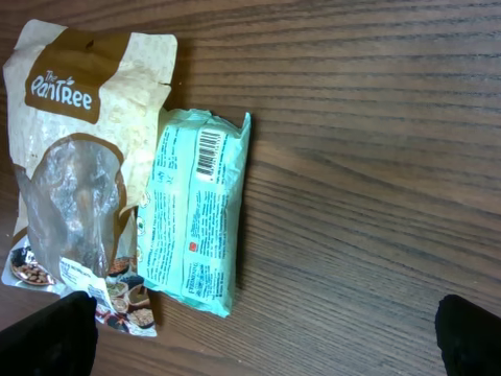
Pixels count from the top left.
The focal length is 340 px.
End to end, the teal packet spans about 122 mm.
